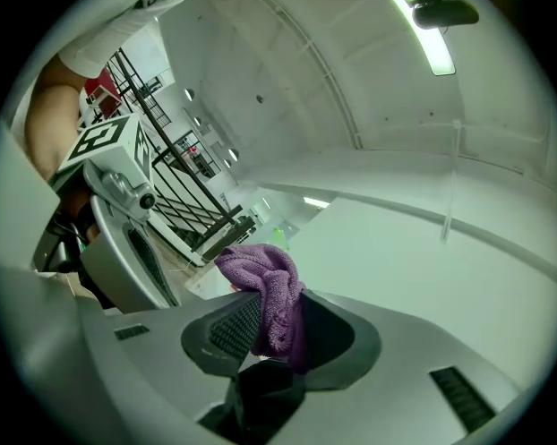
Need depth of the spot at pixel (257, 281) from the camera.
Its depth is about 0.3 feet.
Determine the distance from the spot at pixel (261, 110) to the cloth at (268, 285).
It comes to 14.0 feet.
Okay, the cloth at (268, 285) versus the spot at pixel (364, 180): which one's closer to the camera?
The cloth at (268, 285) is in front.
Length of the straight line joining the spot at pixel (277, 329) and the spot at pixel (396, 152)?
The distance is about 7.3 feet.
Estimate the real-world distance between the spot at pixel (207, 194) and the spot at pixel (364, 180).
Around 7.0 feet, point to point.
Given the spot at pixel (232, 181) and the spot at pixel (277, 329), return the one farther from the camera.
The spot at pixel (232, 181) is further away.
